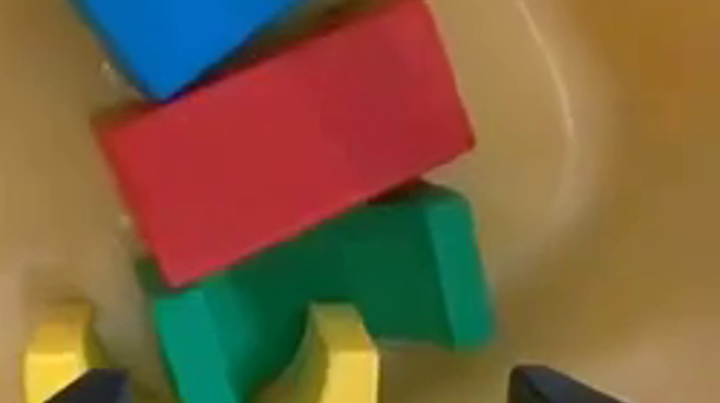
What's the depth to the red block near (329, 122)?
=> 16.2 cm
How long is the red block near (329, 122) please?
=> 6.0 cm
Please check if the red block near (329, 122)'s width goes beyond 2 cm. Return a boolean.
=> true
